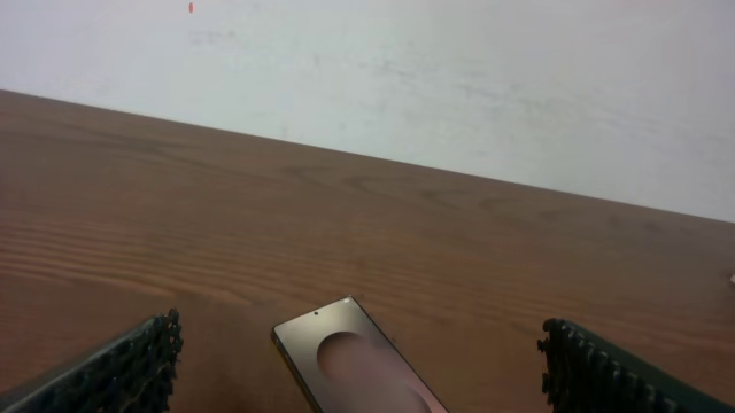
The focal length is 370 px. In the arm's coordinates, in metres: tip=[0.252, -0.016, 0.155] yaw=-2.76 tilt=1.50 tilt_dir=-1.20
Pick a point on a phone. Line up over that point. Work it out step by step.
Phone: pixel (358, 369)
Going straight down, the gripper lands: below the image
Gap right in the image ≈ 0.029 m
Gap up in the image ≈ 0.107 m
Image right, in the arm's axes = (cos(yaw), sin(yaw)) = (cos(-2.76), sin(-2.76)) = (-0.928, -0.372)
Image up, in the arm's axes = (-sin(yaw), cos(yaw)) = (0.372, -0.928)
Move = gap right · image right + gap up · image up = 0.029 · (-0.928, -0.372) + 0.107 · (0.372, -0.928) = (0.013, -0.110) m
Target = tip + move = (0.252, -0.016) + (0.013, -0.110) = (0.265, -0.126) m
Length of the move = √(0.013² + (-0.110)²) = 0.111 m
Lined up to begin with (within 0.02 m)? 0.111 ≥ 0.02, so no
